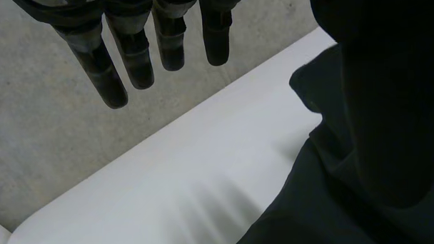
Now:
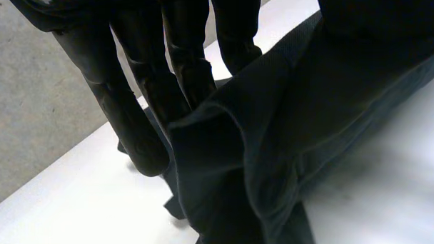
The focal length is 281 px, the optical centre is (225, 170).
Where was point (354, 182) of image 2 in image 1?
out of view
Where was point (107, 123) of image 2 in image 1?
[185, 114]
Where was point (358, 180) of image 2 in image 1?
out of view
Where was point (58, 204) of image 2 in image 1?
[120, 211]
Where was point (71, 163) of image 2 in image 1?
[139, 159]
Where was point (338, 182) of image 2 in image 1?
out of view
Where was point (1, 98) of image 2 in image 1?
[72, 74]
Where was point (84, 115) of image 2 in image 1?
[160, 103]
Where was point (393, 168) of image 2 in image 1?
out of view
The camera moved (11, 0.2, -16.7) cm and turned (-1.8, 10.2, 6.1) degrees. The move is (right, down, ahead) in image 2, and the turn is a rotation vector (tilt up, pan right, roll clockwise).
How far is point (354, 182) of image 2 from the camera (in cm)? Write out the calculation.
Match in image 1: out of view, so can't triangulate
Depth: about 29.8 cm
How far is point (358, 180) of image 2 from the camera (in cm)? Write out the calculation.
Match in image 1: out of view, so can't triangulate
Depth: about 29.7 cm
